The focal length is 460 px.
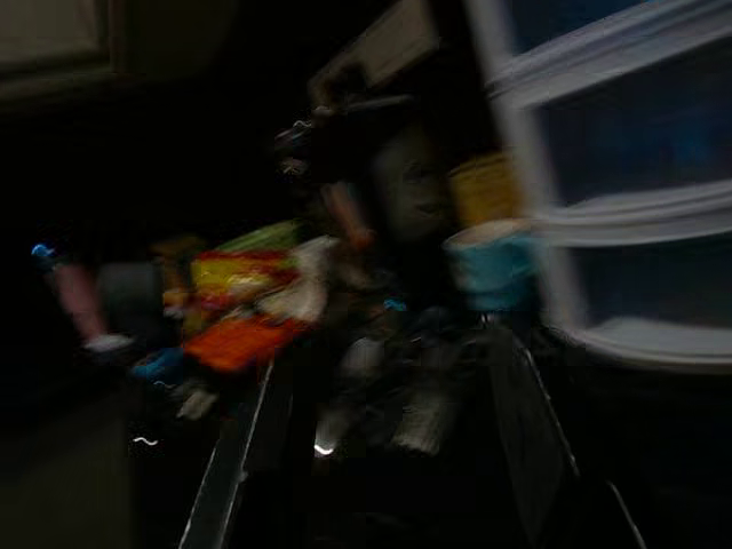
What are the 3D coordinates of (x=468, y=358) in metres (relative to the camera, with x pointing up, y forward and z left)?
(-0.086, 0.427, -0.094)

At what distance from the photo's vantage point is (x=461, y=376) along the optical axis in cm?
40.4

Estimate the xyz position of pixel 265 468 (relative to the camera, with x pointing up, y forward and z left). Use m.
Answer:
(-0.029, 0.066, 0.014)

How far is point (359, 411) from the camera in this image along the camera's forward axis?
15.76 inches

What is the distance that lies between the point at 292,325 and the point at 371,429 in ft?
0.648

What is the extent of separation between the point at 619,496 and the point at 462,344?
39.7cm

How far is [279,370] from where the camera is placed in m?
0.085

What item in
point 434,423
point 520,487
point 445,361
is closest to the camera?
point 520,487

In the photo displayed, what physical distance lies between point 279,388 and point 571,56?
318 millimetres

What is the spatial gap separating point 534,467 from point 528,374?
0.051 ft

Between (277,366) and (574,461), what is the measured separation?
5.1 cm

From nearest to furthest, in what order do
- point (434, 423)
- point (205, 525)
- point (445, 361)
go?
point (205, 525), point (434, 423), point (445, 361)

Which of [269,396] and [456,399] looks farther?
[456,399]

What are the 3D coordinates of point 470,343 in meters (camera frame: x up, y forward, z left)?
(-0.076, 0.449, -0.101)

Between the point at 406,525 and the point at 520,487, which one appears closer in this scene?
the point at 520,487

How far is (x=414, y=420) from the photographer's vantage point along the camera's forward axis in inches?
14.15

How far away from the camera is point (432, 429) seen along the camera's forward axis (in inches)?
13.38

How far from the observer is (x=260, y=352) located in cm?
48.5

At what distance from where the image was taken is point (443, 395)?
1.256 feet

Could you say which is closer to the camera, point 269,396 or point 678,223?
point 269,396

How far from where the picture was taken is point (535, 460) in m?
0.076

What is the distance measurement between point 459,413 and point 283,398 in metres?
0.298

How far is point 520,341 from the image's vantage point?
8.9 cm
